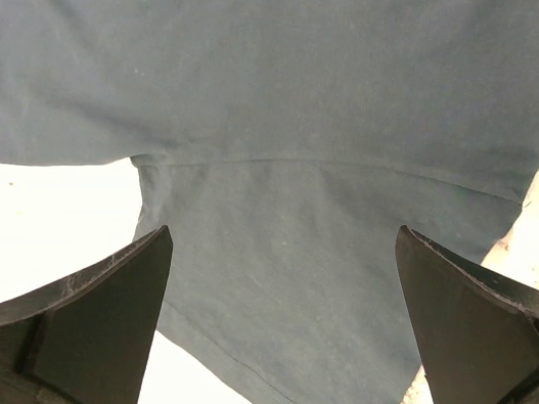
### gripper to the cloth located at column 308, row 95: go left or go right?
A. right
B. left
A.

### fingertips to the cloth located at column 308, row 95, forward component along the approach axis only?
A. 20.8 centimetres
B. 10.3 centimetres
B.

